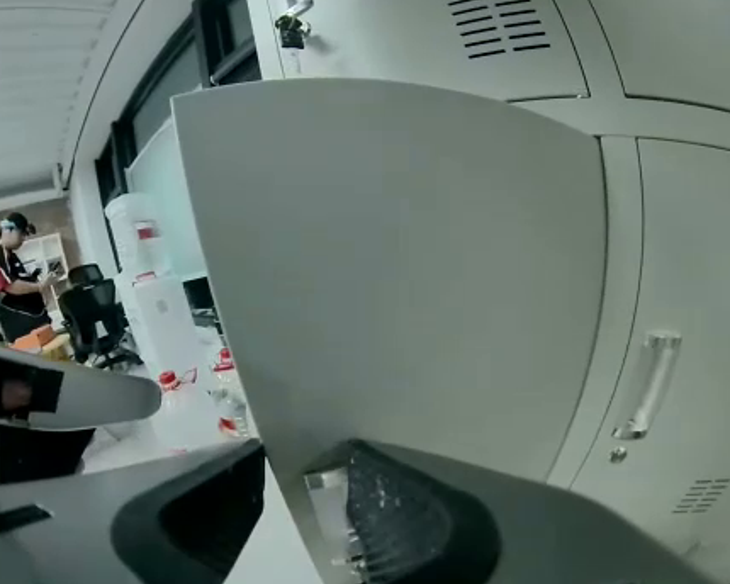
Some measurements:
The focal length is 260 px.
greater camera distance (the spot at pixel (143, 124), the spot at pixel (157, 224)):
the spot at pixel (143, 124)
estimated depth of the spot at pixel (121, 141):
1.67 m
proximity winner the spot at pixel (99, 219) vs the spot at pixel (155, 119):
the spot at pixel (155, 119)
depth reading for the spot at pixel (141, 396):
0.09 m
depth of the spot at pixel (117, 311):
1.69 m
true distance the spot at pixel (121, 141) to the spot at pixel (157, 224):
1.87 m
